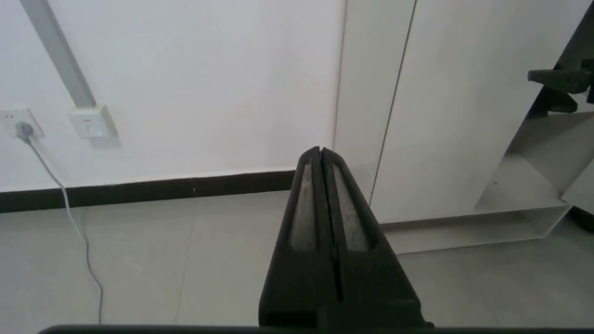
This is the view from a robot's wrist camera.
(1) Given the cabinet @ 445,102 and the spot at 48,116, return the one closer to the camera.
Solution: The cabinet @ 445,102.
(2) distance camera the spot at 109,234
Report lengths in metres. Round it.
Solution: 0.66 metres.
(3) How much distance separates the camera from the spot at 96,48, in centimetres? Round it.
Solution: 51 centimetres.
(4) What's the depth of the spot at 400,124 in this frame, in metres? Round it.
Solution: 0.41 metres.
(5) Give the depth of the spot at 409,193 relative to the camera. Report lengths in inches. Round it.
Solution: 20 inches.
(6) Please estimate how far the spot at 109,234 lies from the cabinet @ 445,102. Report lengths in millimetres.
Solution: 707 millimetres.
